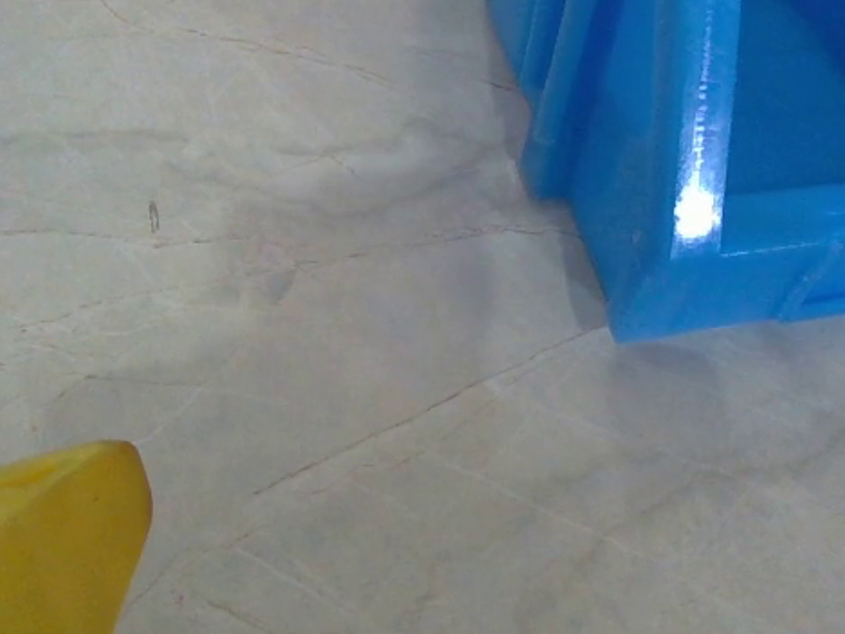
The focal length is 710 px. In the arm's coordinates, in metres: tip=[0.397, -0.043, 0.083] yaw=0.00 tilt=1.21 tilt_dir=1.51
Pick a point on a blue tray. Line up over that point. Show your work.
Blue tray: pixel (786, 0)
Where the gripper would land: (450, 609)
Gap right in the picture ≈ 0.131 m
Gap up in the picture ≈ 0.228 m
Picture right, in the arm's axes = (cos(yaw), sin(yaw)) = (cos(0.00), sin(0.00)) = (1.000, 0.000)
Picture up, in the arm's axes = (-sin(yaw), cos(yaw)) = (0.000, 1.000)
Move = gap right × picture right + gap up × picture up = 0.131 × (1.000, 0.000) + 0.228 × (0.000, 1.000) = (0.131, 0.228) m
Goal = tip + move = (0.397, -0.043) + (0.131, 0.228) = (0.528, 0.185) m
Distance to move = √(0.131² + 0.228²) = 0.263 m
Already lined up (within 0.02 m)? 0.263 ≥ 0.02, so no
